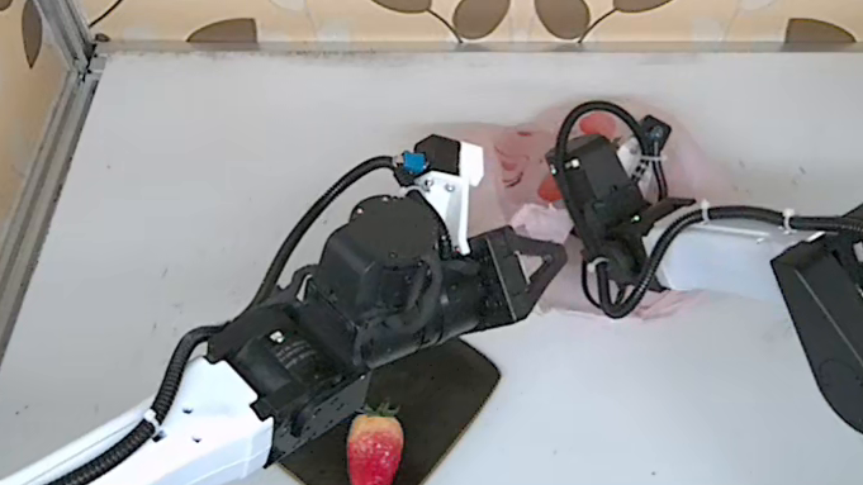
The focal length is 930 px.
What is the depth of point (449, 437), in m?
0.885
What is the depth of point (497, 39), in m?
1.263
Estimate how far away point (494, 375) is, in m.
0.916
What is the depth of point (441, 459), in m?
0.876
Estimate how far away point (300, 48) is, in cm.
125.4
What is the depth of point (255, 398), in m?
0.537
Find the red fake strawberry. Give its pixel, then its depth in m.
(377, 437), 0.849 m
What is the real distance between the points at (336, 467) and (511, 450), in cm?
16.7
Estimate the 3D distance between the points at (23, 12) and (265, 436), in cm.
83.0
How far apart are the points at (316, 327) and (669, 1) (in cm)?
77.6
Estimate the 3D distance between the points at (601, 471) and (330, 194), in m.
0.377
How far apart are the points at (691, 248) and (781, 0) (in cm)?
61.1
